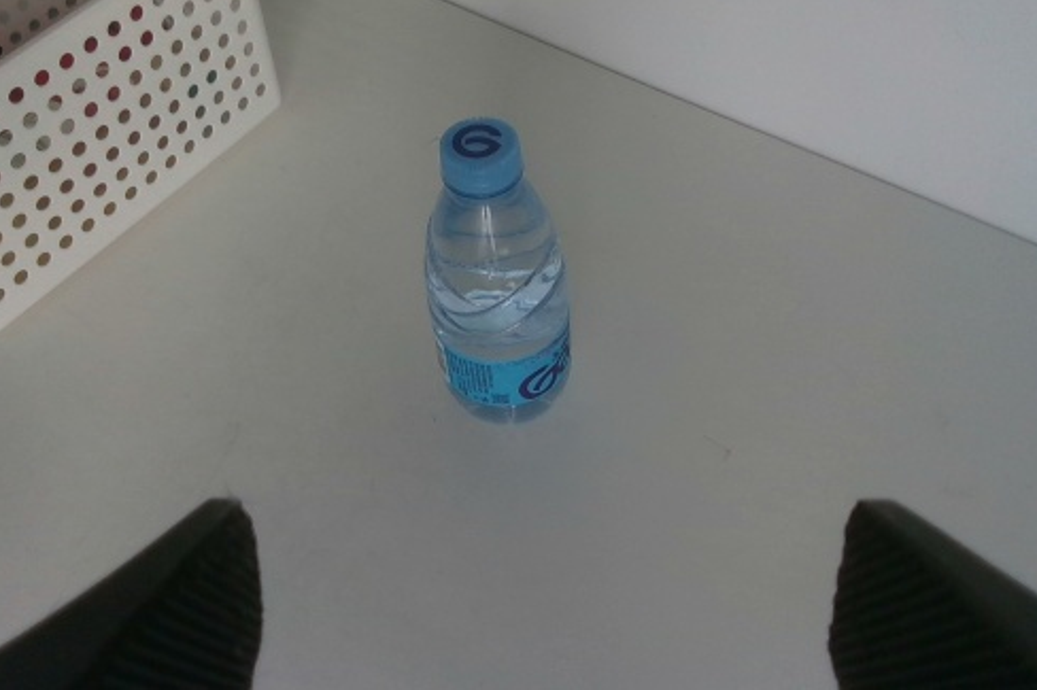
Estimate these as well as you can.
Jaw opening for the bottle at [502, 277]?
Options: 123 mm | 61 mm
61 mm
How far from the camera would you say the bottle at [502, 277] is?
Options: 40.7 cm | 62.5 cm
40.7 cm
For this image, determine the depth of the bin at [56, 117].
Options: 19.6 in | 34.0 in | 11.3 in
19.6 in
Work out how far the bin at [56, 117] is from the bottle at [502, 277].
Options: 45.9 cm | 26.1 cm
26.1 cm
